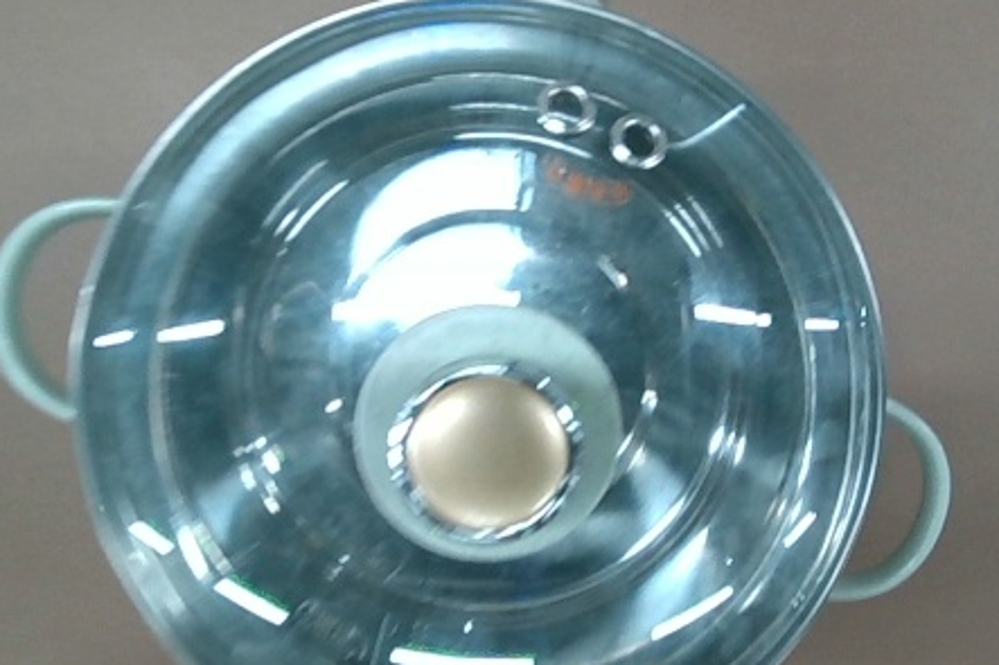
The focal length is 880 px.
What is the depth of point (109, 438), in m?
0.267
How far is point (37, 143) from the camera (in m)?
0.372
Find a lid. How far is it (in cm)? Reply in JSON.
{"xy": [479, 357], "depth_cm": 21.6}
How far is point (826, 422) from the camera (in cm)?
27.9
